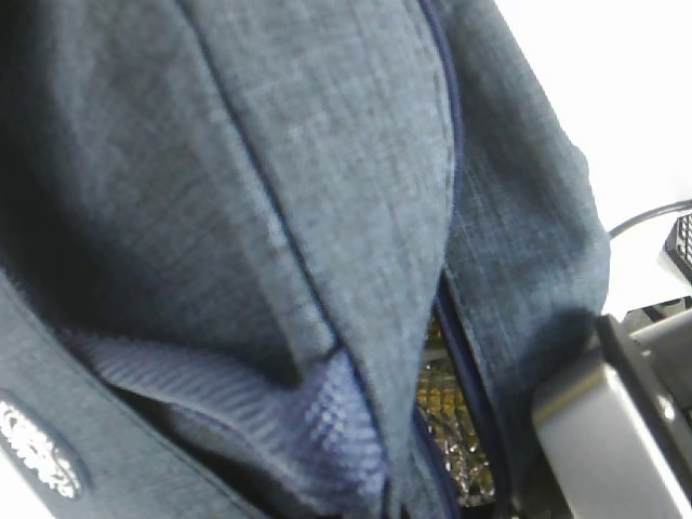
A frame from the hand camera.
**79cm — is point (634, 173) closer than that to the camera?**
yes

